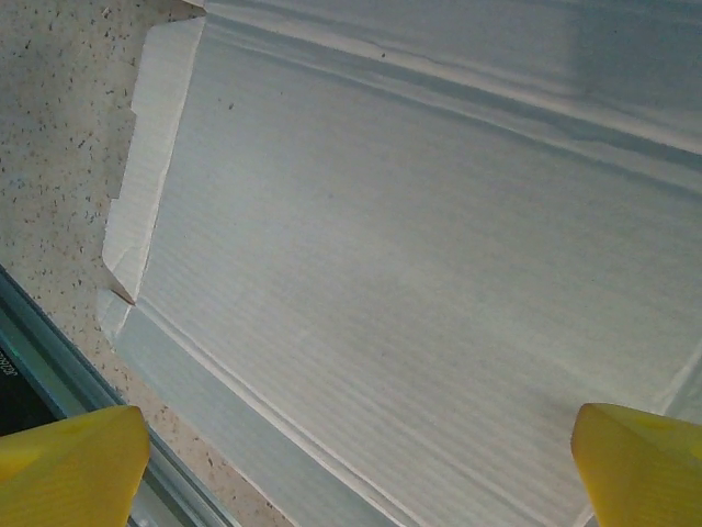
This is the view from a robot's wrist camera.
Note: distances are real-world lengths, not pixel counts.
The straight-line distance between the spot at column 584, row 505 and the spot at column 348, row 80 is 139 mm.
The straight-line distance between the spot at column 263, row 152 and the spot at column 650, row 466 is 141 mm.
The straight-line distance between the spot at column 236, row 126 and the spot at column 272, row 23 is 38 mm.
The distance between the lens and the spot at column 348, row 80 is 137 mm.
The depth at the spot at column 650, row 466 is 70 mm.
When the spot at column 584, row 505 and the spot at column 236, row 126 are compared by camera distance, the farther is the spot at column 236, row 126.
In this image, the depth of the spot at column 272, row 23 is roughly 151 mm.
Measured from the camera, the spot at column 197, row 38 is 171 mm away.
